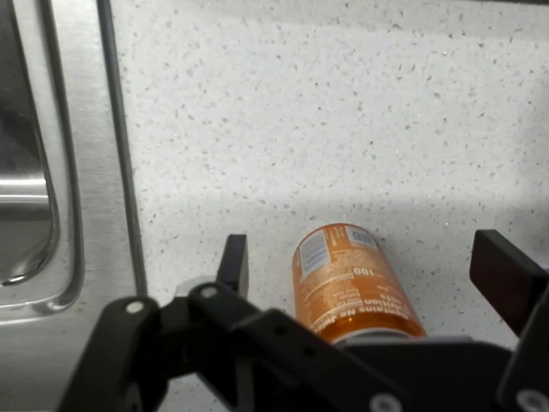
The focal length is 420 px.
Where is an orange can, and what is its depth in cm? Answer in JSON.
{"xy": [349, 277], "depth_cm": 19.4}
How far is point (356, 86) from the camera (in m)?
0.225
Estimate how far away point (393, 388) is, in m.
0.072
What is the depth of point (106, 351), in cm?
9.0
